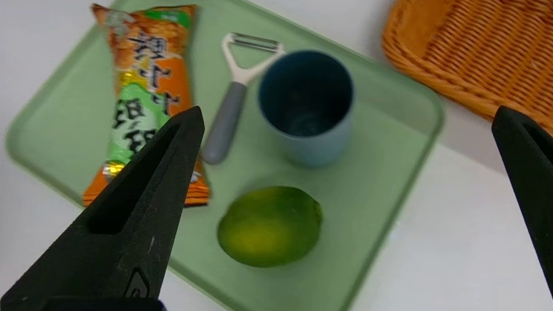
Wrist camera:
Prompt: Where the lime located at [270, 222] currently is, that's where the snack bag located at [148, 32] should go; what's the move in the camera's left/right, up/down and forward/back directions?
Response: 4.7 in to the right, 6.4 in down, 2.3 in back

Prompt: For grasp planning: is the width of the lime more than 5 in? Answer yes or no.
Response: no

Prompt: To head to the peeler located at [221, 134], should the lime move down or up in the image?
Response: up

